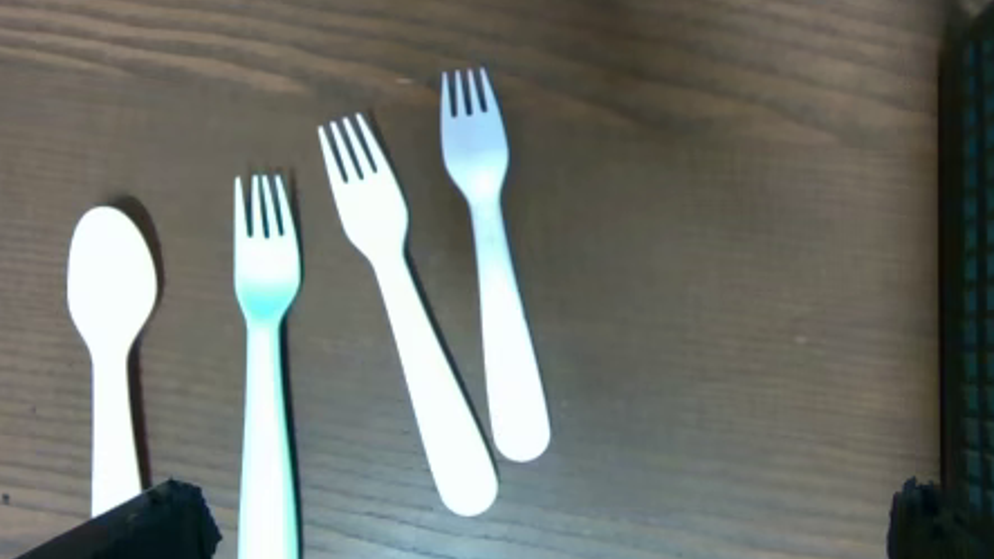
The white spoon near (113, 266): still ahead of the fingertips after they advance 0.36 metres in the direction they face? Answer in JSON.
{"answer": false}
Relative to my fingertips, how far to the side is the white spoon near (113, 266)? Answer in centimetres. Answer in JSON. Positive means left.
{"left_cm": 16.9}
